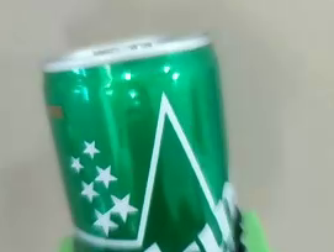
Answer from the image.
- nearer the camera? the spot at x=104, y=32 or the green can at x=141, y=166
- Should be the green can at x=141, y=166.
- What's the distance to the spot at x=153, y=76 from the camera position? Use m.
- Somewhere near 0.107 metres.
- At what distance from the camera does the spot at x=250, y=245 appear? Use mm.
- It's about 131 millimetres away.
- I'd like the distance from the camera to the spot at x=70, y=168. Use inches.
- I'd say 4.6 inches.
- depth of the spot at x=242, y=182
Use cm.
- The camera is 24.6 centimetres from the spot at x=242, y=182.
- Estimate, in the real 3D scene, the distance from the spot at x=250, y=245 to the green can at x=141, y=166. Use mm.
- ~46 millimetres
